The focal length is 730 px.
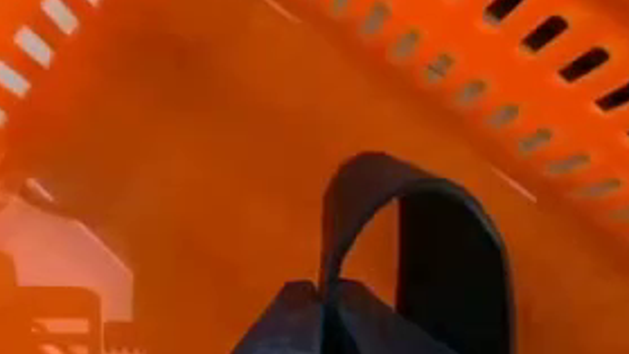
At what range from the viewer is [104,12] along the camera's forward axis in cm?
13.2

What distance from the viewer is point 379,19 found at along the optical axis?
0.418ft

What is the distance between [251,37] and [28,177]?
1.94 inches

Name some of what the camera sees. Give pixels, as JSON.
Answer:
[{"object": "black rubber band", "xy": [418, 219]}]

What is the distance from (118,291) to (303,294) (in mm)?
50

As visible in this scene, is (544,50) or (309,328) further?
(544,50)

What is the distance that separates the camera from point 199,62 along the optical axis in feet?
0.451

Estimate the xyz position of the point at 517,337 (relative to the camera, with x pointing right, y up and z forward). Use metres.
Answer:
(0.038, -0.030, 0.141)

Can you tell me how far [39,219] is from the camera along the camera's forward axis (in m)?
0.132

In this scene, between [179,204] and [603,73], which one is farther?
[179,204]

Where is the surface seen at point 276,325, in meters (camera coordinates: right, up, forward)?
(-0.005, -0.018, 0.086)

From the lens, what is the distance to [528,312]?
0.141 m

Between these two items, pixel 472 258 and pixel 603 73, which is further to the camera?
pixel 472 258

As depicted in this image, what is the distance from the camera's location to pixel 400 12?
0.121 meters

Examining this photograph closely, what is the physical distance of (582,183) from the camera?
0.434 feet

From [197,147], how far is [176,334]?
0.115ft

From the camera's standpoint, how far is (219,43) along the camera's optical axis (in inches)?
5.43

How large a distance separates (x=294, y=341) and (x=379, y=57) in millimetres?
69
